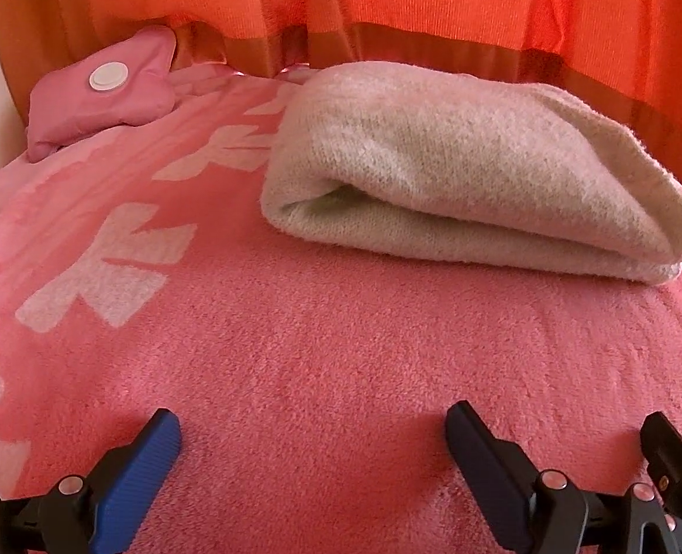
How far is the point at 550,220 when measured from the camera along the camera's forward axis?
0.471 ft

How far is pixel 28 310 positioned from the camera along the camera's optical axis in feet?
0.492

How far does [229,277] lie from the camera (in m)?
0.168

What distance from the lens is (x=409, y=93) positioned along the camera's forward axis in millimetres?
160

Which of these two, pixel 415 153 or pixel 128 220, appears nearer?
pixel 415 153

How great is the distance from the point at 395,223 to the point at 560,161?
3.41 inches

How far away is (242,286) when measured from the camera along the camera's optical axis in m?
0.163

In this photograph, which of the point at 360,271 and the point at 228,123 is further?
the point at 228,123

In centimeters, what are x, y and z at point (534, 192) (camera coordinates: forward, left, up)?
(14.0, -8.5, 3.9)

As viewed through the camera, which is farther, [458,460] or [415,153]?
[415,153]

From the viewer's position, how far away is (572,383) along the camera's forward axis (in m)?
0.123

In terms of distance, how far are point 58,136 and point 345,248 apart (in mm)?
434

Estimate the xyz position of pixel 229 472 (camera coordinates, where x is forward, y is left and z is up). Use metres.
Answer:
(0.101, 0.036, -0.063)

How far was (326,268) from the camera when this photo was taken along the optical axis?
0.567 feet

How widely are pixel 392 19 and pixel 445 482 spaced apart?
0.500 m

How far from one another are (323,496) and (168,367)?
0.261ft

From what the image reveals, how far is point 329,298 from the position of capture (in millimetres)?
159

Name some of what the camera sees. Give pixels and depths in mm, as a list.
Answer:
- white snap [109, 75]: 334 mm
- folded beige knit garment [475, 173]: 142 mm
- pink blanket [312, 348]: 138 mm
